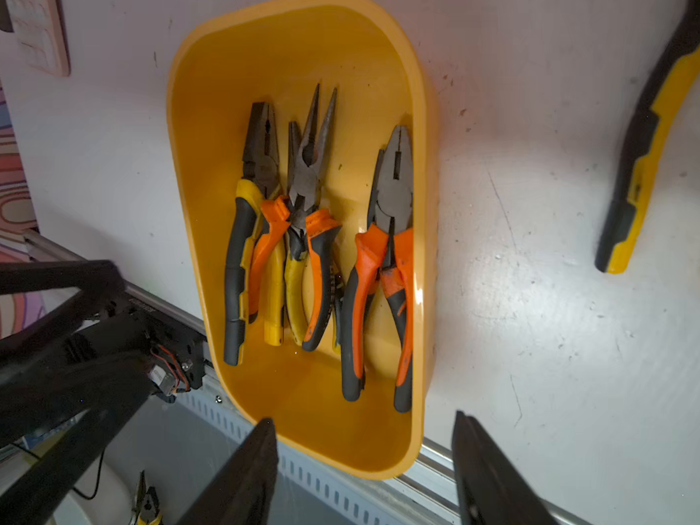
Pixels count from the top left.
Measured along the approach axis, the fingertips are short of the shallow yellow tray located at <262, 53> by 6 inches.
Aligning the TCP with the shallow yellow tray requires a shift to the left.
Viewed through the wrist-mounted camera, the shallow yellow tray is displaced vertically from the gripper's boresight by 4 inches up.
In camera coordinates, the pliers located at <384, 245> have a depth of 8 inches.
